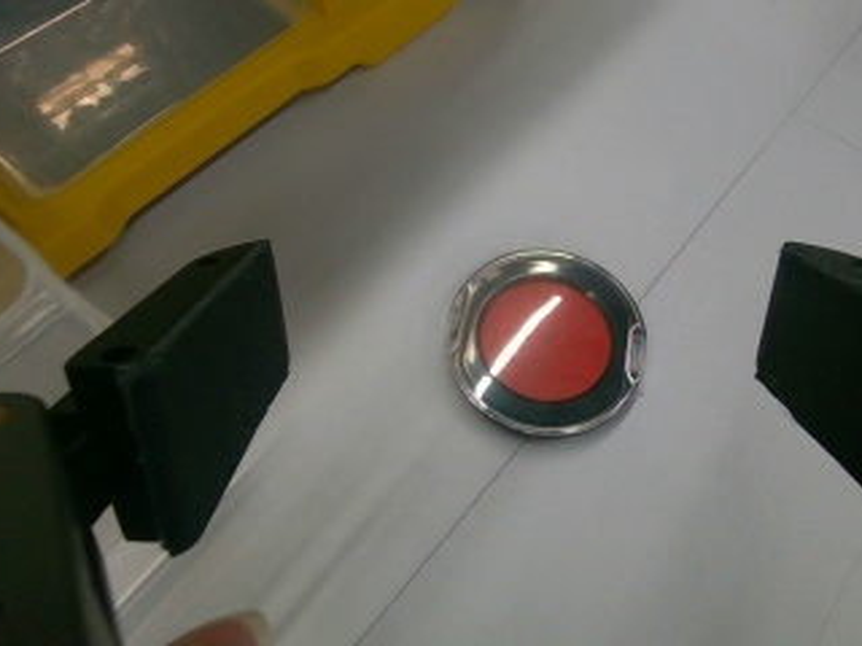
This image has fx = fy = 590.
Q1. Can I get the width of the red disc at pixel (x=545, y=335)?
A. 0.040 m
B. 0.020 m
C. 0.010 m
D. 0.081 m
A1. A.

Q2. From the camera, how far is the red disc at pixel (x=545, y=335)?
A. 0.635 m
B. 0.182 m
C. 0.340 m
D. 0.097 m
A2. B.

